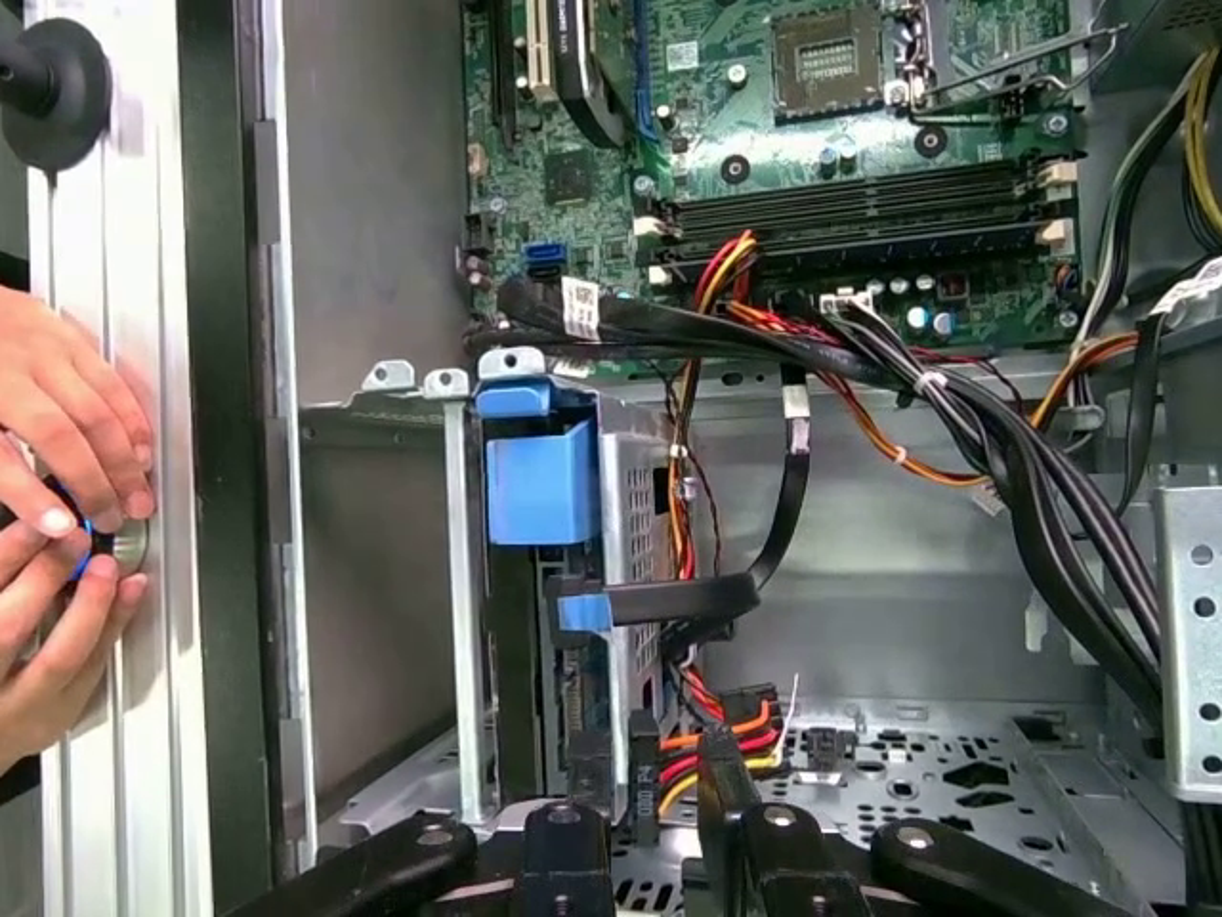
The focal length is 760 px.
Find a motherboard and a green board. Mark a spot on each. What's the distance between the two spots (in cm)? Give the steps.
Motherboard: at (642, 132), depth: about 30.7 cm
Green board: at (531, 199), depth: about 33.2 cm
Gap across the image: about 5.1 cm
Depth gap = 33.2 - 30.7 = 2.5 cm
Straight-line distance = sqrt(gap across the image^2 + depth gap^2) = sqrt(5.1^2 + 2.5^2) = 5.7 cm
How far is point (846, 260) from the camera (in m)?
0.284
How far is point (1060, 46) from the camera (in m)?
0.258
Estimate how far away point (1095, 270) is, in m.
0.278
